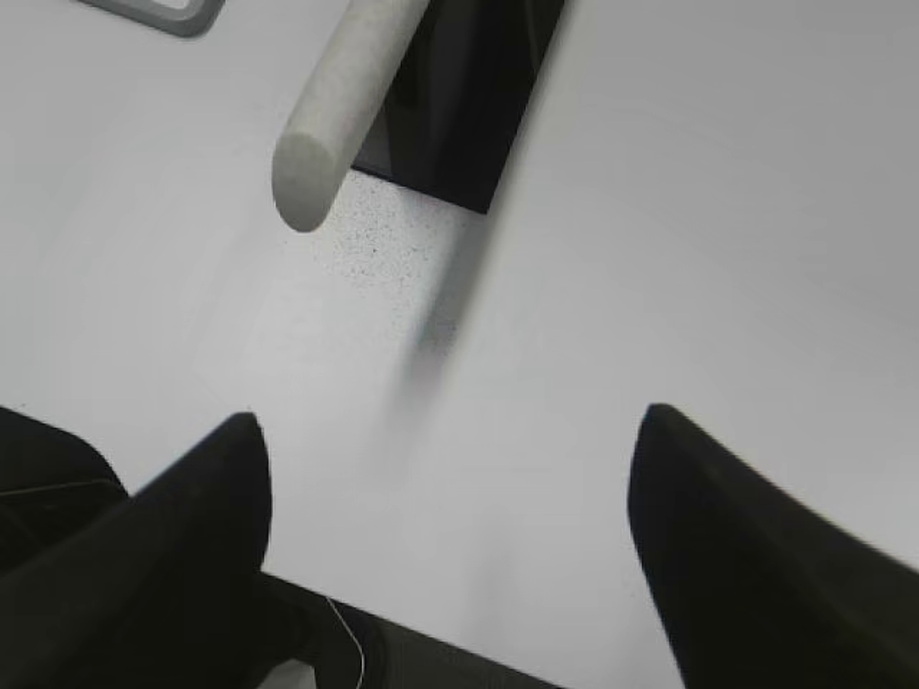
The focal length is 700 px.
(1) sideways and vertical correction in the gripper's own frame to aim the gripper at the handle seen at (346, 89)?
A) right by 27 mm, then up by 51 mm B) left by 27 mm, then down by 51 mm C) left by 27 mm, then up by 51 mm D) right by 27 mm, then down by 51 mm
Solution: C) left by 27 mm, then up by 51 mm
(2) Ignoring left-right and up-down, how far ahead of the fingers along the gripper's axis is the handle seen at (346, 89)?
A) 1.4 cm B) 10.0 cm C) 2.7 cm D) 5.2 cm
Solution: B) 10.0 cm
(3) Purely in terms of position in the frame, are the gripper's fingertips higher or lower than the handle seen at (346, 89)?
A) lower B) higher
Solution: A) lower
